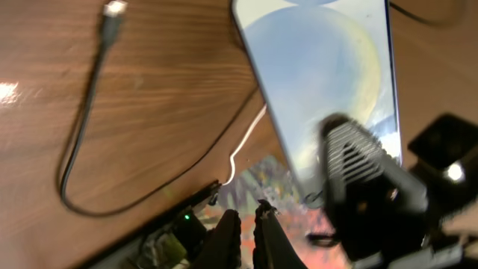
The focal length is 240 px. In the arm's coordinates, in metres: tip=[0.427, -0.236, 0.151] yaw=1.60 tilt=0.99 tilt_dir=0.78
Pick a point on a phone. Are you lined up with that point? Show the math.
Phone: at (317, 41)
Spot straight below the gripper: (47, 23)
Offset right in the image ≈ 0.099 m
Offset up in the image ≈ 0.002 m
Image right, in the arm's axes = (cos(yaw), sin(yaw)) = (cos(1.60), sin(1.60)) = (-0.029, 1.000)
Image up, in the arm's axes = (-sin(yaw), cos(yaw)) = (-1.000, -0.029)
Move = offset right × image right + offset up × image up = 0.099 × (-0.029, 1.000) + 0.002 × (-1.000, -0.029) = (-0.005, 0.099) m
Target = tip + move = (0.427, -0.236) + (-0.005, 0.099) = (0.422, -0.137) m
Distance to move = √((-0.005)² + 0.099²) = 0.099 m
Lined up (within 0.02 m)? 0.099 ≥ 0.02, so no
